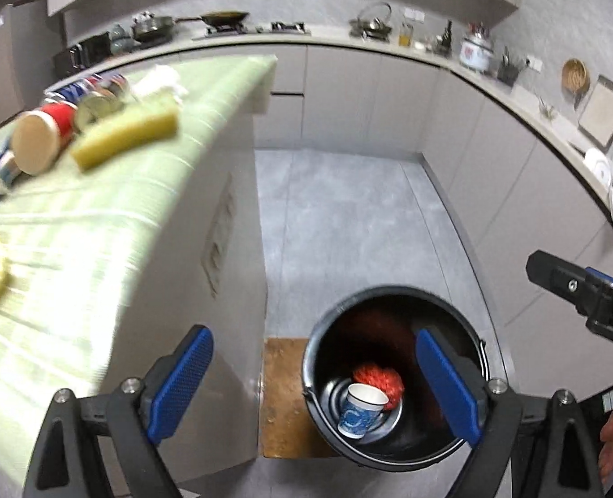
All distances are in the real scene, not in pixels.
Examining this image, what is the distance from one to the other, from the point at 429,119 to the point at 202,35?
64.56 inches

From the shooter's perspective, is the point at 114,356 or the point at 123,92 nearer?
the point at 114,356

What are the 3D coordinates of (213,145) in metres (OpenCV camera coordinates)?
(-0.093, -0.103, 0.248)

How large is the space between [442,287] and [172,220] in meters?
1.245

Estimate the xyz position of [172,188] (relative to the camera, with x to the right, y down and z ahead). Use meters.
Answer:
(-0.095, -0.043, 0.175)

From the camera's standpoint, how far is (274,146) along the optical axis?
1.782m

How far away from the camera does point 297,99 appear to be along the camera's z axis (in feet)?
4.948

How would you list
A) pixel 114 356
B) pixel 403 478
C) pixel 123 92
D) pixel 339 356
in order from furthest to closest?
pixel 403 478 → pixel 339 356 → pixel 123 92 → pixel 114 356

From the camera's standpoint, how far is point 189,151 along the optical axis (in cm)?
20.4

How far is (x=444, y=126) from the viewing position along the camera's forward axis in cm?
138.7

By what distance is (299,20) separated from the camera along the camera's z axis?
1.474 meters

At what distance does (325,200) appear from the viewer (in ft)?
4.878

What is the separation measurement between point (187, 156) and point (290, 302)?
926mm

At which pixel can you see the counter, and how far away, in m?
[96, 218], 0.150 m

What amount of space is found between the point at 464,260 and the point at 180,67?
1.444 metres

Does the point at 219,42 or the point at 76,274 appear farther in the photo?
the point at 219,42

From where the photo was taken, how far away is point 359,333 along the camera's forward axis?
0.416 meters

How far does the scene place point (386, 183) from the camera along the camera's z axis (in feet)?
5.362
